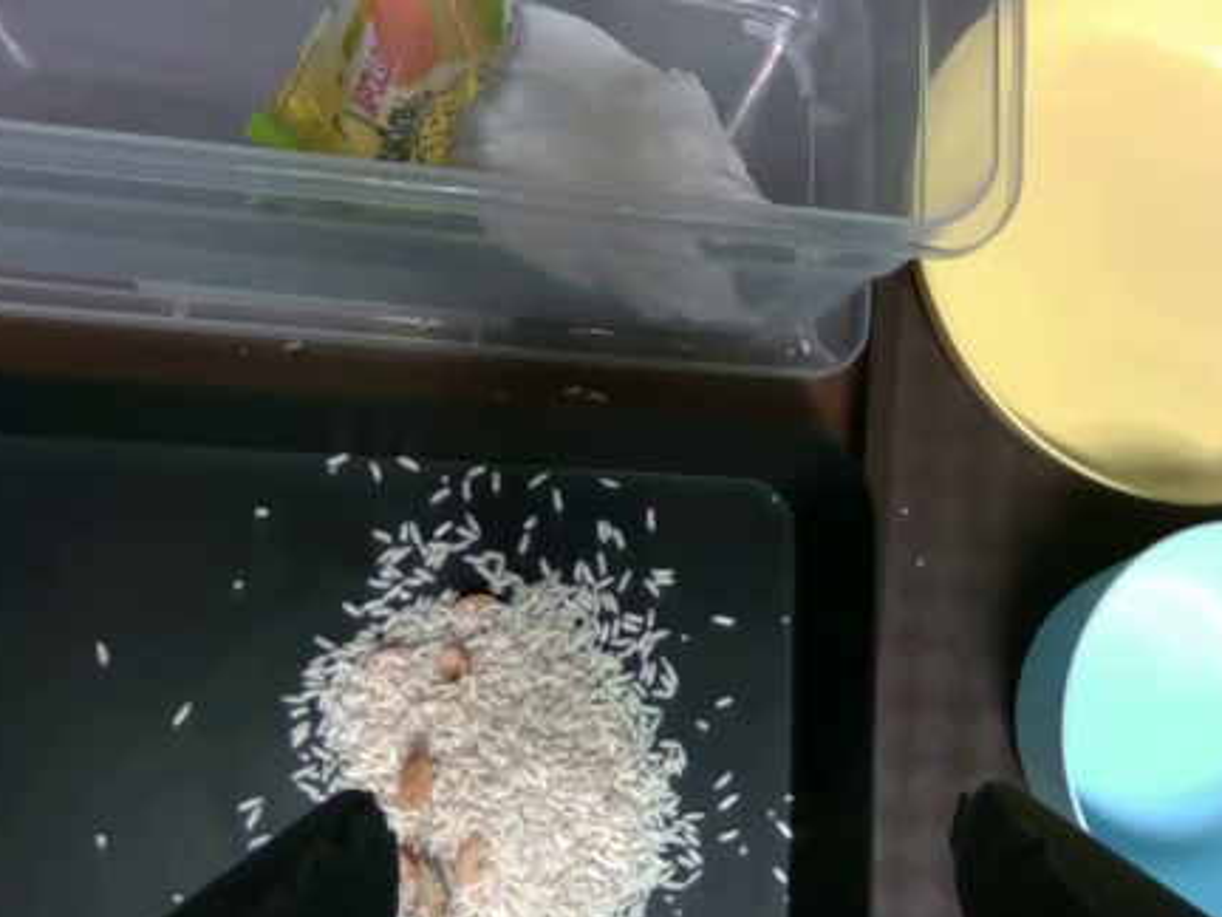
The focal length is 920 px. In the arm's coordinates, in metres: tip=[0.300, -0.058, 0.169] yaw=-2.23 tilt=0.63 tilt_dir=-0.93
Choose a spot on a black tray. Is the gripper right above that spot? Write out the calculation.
Black tray: at (57, 496)
Going straight down, the gripper lands at: (545, 713)
Offset right in the image ≈ -0.135 m
Offset up in the image ≈ 0.058 m
Image right, in the arm's axes = (cos(yaw), sin(yaw)) = (cos(-2.23), sin(-2.23)) = (-0.612, -0.790)
Image up, in the arm's axes = (-sin(yaw), cos(yaw)) = (0.790, -0.612)
Move = offset right × image right + offset up × image up = -0.135 × (-0.612, -0.790) + 0.058 × (0.790, -0.612) = (0.128, 0.071) m
Target = tip + move = (0.300, -0.058) + (0.128, 0.071) = (0.428, 0.013) m
Distance to move = √(0.128² + 0.071²) = 0.146 m
Lined up (within 0.02 m)? 0.146 ≥ 0.02, so no
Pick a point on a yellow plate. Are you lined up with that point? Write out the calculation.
Yellow plate: at (1178, 312)
Going straight down, the gripper lands at: (545, 713)
Offset right in the image ≈ 0.213 m
Offset up in the image ≈ 0.136 m
Image right, in the arm's axes = (cos(yaw), sin(yaw)) = (cos(-2.23), sin(-2.23)) = (-0.612, -0.790)
Image up, in the arm's axes = (-sin(yaw), cos(yaw)) = (0.790, -0.612)
Move = offset right × image right + offset up × image up = 0.213 × (-0.612, -0.790) + 0.136 × (0.790, -0.612) = (-0.023, -0.252) m
Target = tip + move = (0.300, -0.058) + (-0.023, -0.252) = (0.277, -0.310) m
Distance to move = √((-0.023)² + (-0.252)²) = 0.253 m
Lined up (within 0.02 m)? 0.253 ≥ 0.02, so no
